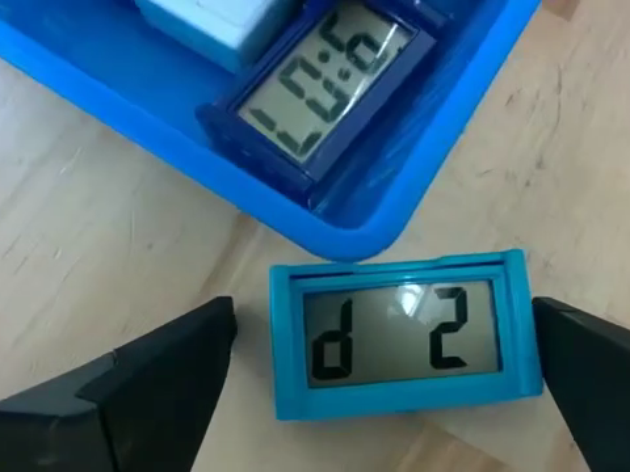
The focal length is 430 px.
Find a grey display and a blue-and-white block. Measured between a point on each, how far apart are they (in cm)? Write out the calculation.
Grey display: pixel (404, 332), depth: about 10.2 cm
Blue-and-white block: pixel (227, 28), depth: about 10.3 cm
Gap in the image plane: about 8.5 cm
Depth gap = 10.3 - 10.2 = 0.1 cm
Distance = sqrt(gap in the image plane^2 + depth gap^2) = sqrt(8.5^2 + 0.1^2) = 8.5 cm
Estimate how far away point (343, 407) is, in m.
0.10
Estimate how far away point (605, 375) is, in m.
0.08
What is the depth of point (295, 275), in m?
0.10
